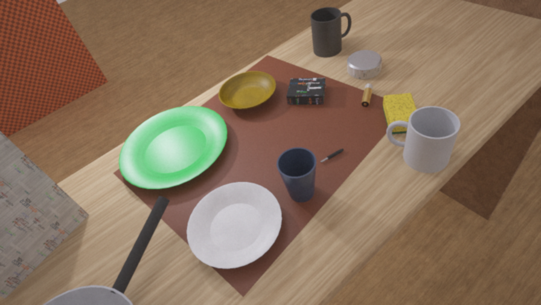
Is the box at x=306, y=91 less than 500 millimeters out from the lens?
no
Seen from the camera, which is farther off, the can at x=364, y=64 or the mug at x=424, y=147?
the can
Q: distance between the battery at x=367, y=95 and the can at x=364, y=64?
99 millimeters
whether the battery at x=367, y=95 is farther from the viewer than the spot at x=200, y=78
no
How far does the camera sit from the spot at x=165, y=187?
708 millimeters
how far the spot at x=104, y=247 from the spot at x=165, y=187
157 millimeters
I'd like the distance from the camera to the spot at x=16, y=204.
593 millimeters
